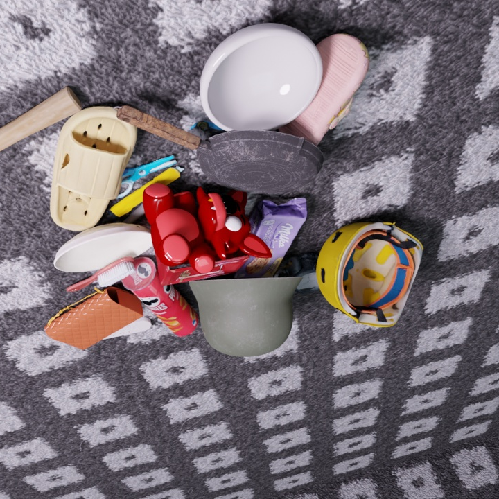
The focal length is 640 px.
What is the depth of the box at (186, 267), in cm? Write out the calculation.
Edge pixels: (156, 255), (247, 256)
Physical size ≈ 16.9 cm
Apparent size = √((247 - 156)² + (256 - 255)²) = 91 px
Depth = focal length × physical size / apparent size = 640 × 16.9 / 91 = 118.9 cm
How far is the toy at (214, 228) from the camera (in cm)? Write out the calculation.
Edge pixels: (153, 247), (268, 247)
Physical size ≈ 19.3 cm
Apparent size = 268 - 153 = 115 px
Depth = focal length × physical size / apparent size = 640 × 19.3 / 115 = 107.4 cm
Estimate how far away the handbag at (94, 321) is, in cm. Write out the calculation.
Edge pixels: (53, 339), (134, 295)
Physical size ≈ 18.7 cm
Apparent size = √((134 - 53)² + (339 - 295)²) = 92 px
Depth = focal length × physical size / apparent size = 640 × 18.7 / 92 = 130.1 cm
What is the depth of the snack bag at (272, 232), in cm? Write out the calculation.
Edge pixels: (291, 198), (271, 276)
Physical size ≈ 15.5 cm
Apparent size = √((291 - 271)² + (276 - 198)²) = 81 px
Depth = focal length × physical size / apparent size = 640 × 15.5 / 81 = 122.5 cm
